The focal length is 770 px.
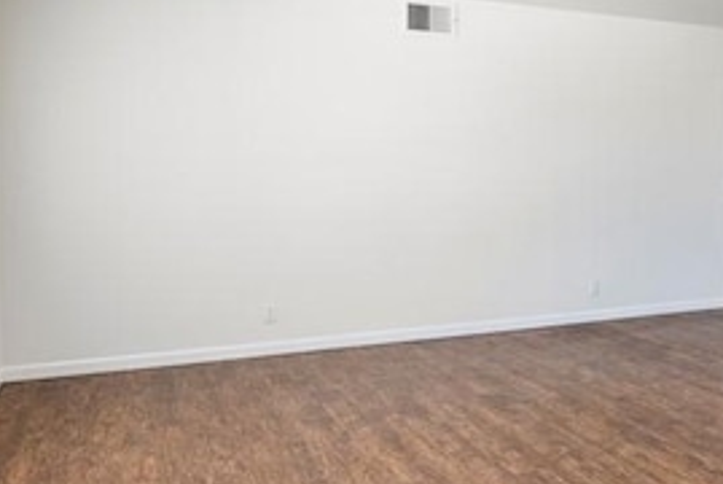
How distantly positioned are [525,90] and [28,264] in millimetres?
3380

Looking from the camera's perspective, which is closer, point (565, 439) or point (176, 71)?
point (565, 439)

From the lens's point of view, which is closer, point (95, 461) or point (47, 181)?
point (95, 461)

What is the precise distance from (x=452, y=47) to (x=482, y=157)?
0.83 meters

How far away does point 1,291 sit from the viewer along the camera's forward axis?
498cm

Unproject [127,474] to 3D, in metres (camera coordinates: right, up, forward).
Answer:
(-0.86, -0.91, 3.44)

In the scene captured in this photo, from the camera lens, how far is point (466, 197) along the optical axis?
5668 mm

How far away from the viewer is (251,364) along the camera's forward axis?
516 cm

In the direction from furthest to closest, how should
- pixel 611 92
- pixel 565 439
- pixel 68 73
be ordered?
1. pixel 611 92
2. pixel 68 73
3. pixel 565 439

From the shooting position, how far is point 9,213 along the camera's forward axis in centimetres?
501

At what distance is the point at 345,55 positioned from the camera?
536 cm

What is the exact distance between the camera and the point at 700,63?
6145 millimetres

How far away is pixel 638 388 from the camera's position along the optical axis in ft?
13.5

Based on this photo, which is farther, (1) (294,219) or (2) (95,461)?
(1) (294,219)

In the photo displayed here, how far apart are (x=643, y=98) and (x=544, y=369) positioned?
270 centimetres

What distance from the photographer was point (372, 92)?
5433mm

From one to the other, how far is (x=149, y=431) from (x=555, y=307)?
3.14m

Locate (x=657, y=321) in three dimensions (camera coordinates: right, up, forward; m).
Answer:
(2.39, -0.65, 5.91)

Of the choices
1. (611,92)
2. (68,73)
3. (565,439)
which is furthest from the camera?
(611,92)

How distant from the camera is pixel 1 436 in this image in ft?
13.3

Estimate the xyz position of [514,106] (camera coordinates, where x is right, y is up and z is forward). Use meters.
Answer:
(1.17, 1.03, 5.71)

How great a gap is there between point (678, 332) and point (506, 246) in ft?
4.79

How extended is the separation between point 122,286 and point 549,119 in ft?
10.2
